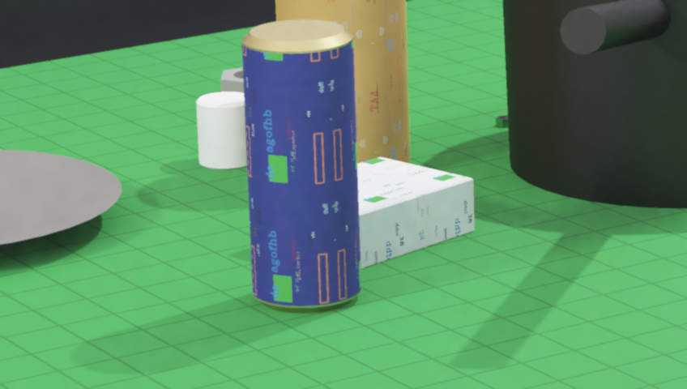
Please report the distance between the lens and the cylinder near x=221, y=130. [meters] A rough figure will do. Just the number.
1.7

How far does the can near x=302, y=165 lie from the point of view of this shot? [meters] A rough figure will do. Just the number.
1.5

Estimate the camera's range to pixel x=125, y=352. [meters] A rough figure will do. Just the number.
1.4

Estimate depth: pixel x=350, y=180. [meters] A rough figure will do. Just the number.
1.5

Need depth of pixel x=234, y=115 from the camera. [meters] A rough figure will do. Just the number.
1.7

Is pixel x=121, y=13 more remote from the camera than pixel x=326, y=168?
yes

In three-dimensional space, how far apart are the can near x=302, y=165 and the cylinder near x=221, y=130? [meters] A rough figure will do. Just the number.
0.3

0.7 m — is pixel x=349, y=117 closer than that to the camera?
no

